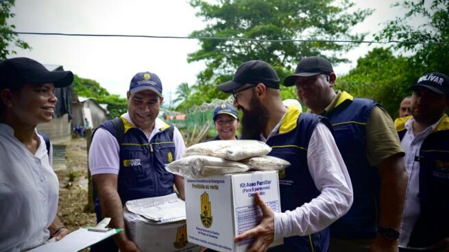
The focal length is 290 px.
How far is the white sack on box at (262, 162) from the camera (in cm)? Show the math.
Endpoints: (240, 162), (289, 162)
Real size ≈ 25.9 cm
Apparent size = 289 − 240 = 49 px
Depth = focal length × real size ÷ apparent size = 290 × 25.9 ÷ 49 = 153.3 cm
